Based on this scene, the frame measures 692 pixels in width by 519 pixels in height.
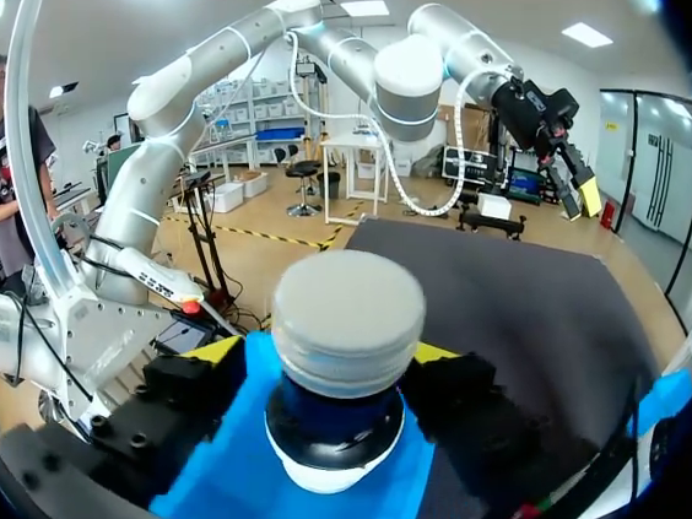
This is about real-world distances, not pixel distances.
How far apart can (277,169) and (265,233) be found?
232.4 cm

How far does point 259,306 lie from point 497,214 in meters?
2.147

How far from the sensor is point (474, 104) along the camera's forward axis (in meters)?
3.008

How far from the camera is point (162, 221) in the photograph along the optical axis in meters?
2.495

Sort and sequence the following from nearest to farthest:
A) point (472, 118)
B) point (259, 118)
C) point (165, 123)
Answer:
point (165, 123)
point (472, 118)
point (259, 118)

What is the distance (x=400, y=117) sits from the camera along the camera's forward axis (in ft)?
1.123

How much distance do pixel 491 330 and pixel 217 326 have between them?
840mm

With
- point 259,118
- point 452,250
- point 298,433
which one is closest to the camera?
point 298,433

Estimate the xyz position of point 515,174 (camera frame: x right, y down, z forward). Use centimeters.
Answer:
(257.9, -123.3, 314.7)

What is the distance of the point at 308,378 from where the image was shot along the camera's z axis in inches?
2.40

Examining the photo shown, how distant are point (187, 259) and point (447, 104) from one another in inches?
157.77

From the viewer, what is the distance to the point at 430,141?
362.7cm

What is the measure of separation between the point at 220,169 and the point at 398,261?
4.517 metres

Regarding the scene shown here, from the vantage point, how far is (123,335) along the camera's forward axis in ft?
0.919

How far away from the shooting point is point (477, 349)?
286mm

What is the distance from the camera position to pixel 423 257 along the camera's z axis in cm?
46.1

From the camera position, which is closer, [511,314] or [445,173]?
[511,314]

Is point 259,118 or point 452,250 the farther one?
point 259,118

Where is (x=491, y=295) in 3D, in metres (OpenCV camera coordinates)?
(0.234, 0.059, 0.369)

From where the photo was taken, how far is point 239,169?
12.685 ft

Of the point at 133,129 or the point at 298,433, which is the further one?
the point at 133,129

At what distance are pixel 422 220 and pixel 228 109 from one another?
4.000 meters

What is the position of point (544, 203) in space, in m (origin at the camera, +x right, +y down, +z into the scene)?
(3.104, -0.831, 3.104)
